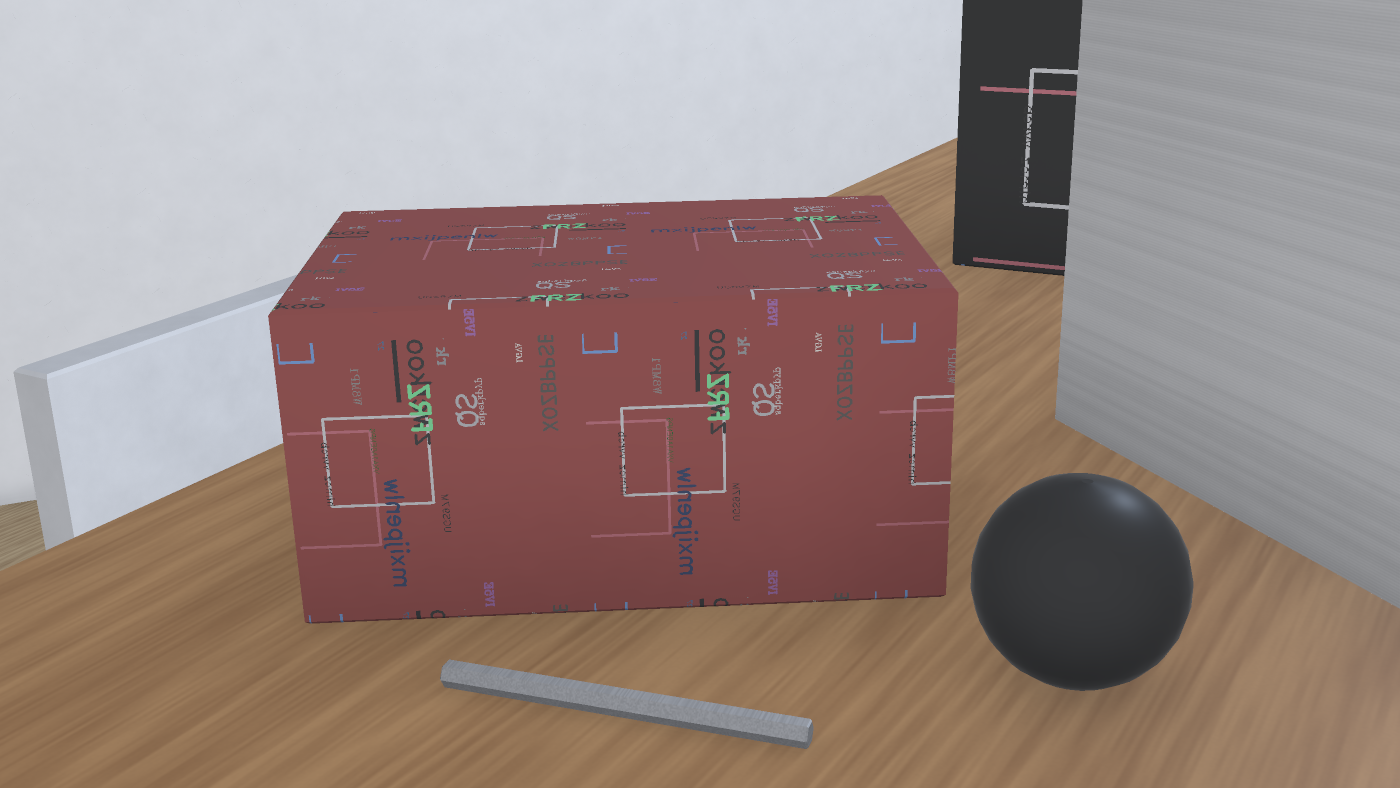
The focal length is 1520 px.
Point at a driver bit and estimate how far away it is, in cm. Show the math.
Location: (629, 704)
Endpoints: (441, 672), (812, 734)
Size in the image = sqrt((812 - 441)^2 + (734 - 672)^2) = 376 px
Actual size: about 7.2 cm
Depth = focal length * actual size / size in the image = 1520 * 7.2 / 376 = 29.1 cm
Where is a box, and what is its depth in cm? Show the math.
Location: (616, 408)
Endpoints: (281, 419), (953, 390)
Size in the image = sqrt((953 - 281)^2 + (419 - 390)^2) = 673 px
Actual size: about 13.2 cm
Depth = focal length * actual size / size in the image = 1520 * 13.2 / 673 = 29.8 cm
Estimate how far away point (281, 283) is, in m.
1.885
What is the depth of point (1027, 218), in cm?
54.7
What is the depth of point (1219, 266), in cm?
34.5
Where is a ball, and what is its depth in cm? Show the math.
Location: (1081, 581)
Endpoints: (971, 582), (1192, 582)
Size in the image = 1192 - 971 = 221 px
Actual size: about 3.8 cm
Depth = focal length * actual size / size in the image = 1520 * 3.8 / 221 = 26.1 cm
